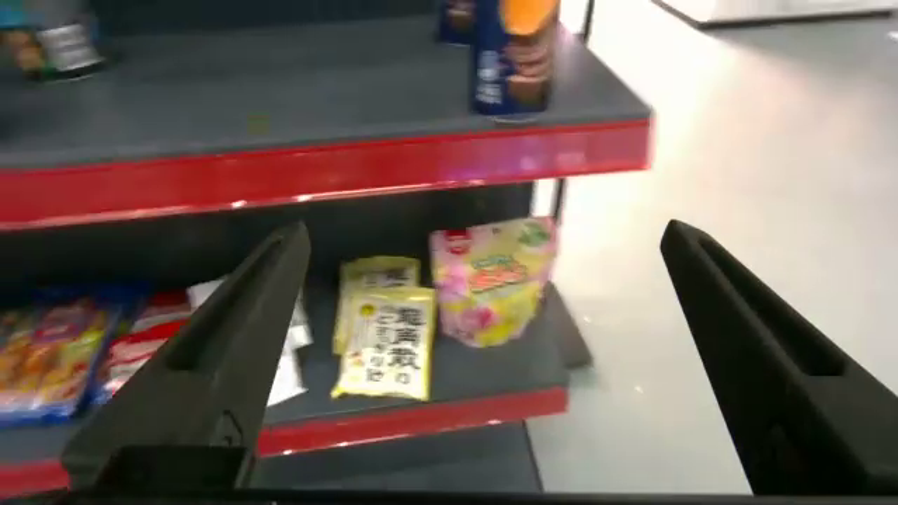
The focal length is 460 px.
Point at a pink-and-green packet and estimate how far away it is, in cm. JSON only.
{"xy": [490, 281], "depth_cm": 63.5}
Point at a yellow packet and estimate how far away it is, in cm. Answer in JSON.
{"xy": [382, 344], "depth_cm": 68.5}
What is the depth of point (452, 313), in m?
0.672
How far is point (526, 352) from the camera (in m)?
0.706
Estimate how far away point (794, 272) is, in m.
1.667
